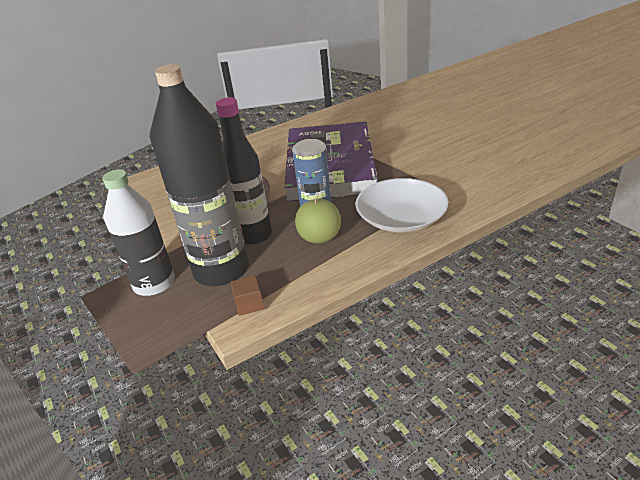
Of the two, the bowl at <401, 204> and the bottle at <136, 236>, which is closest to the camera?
the bottle
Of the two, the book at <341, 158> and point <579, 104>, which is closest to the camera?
the book at <341, 158>
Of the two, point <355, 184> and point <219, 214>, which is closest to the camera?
point <219, 214>
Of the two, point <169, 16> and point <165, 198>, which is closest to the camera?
point <165, 198>
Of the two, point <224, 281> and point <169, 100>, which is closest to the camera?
point <169, 100>
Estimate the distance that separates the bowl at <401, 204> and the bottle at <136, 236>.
43.3 centimeters
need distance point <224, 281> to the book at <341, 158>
35.6 centimeters
